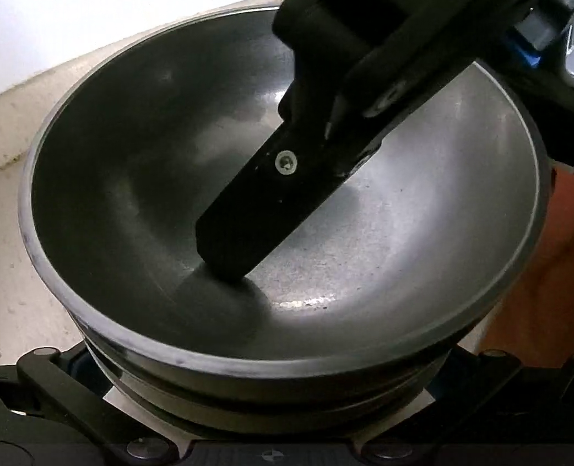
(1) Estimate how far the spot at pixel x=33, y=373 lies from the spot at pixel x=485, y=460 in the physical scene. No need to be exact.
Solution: 9 cm.
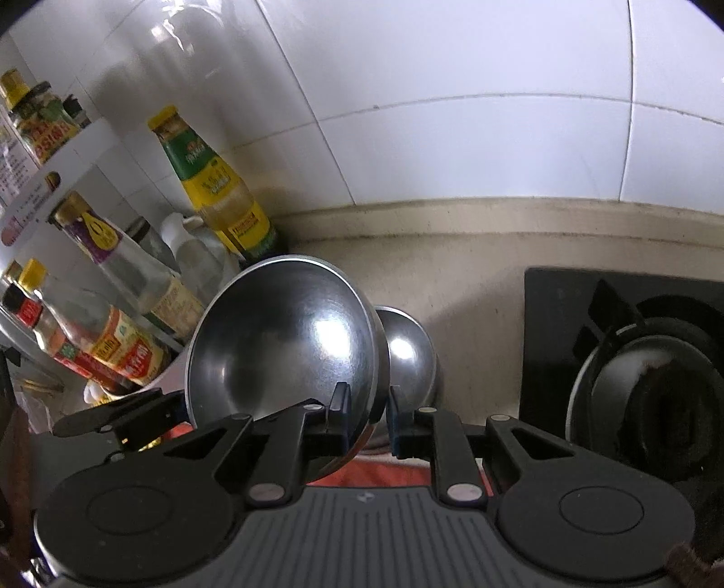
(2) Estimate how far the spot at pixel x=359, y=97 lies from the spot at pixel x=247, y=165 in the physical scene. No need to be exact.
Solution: 18 cm.
